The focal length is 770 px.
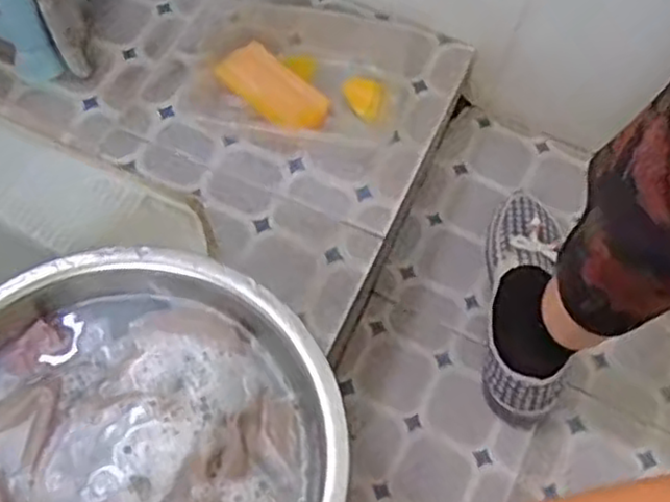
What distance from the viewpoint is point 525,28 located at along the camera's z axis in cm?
82.2

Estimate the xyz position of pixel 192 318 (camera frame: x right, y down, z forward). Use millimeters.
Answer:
(-116, 55, 624)

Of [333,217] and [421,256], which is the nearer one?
[333,217]

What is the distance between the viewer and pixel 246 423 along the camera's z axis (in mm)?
584

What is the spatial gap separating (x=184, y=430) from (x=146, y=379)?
5.4 centimetres

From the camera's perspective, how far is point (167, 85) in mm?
807

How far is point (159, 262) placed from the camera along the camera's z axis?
61.6 centimetres

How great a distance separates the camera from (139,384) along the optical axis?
60.1 cm

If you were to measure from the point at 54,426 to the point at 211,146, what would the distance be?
32.1 cm

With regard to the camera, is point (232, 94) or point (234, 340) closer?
point (234, 340)

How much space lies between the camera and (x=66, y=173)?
0.763m

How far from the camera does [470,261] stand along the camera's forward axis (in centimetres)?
84.0

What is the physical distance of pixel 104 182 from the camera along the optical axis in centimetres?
75.8

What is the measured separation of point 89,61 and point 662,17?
58.7cm

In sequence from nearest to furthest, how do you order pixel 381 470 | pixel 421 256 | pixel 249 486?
pixel 249 486, pixel 381 470, pixel 421 256

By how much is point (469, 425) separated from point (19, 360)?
428 millimetres

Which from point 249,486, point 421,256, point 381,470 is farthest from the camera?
point 421,256

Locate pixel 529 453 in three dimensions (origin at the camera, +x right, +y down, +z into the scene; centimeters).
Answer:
(19.2, 20.0, 75.7)

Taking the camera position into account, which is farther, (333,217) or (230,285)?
(333,217)

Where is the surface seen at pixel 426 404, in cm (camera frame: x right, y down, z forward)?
(9.3, 15.6, 77.6)

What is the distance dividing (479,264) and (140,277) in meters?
0.380

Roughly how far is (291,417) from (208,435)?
0.212 feet

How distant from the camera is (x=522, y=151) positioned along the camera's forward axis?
0.919 meters
